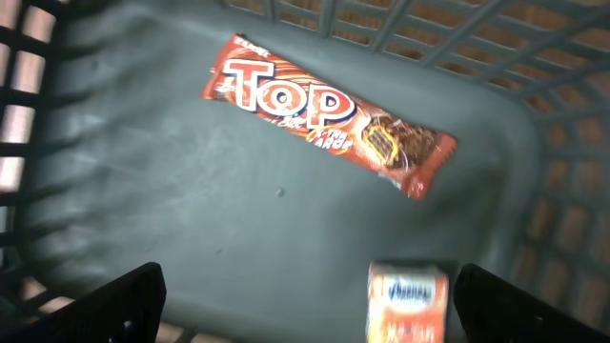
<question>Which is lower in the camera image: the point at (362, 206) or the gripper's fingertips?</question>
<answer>the gripper's fingertips</answer>
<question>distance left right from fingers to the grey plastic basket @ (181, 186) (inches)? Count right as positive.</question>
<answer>-3.7</answer>
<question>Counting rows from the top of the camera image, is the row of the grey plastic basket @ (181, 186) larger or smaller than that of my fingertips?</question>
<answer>smaller</answer>
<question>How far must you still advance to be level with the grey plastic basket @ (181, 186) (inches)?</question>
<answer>5.2</answer>
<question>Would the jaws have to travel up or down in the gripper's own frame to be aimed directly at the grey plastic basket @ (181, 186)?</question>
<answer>down</answer>
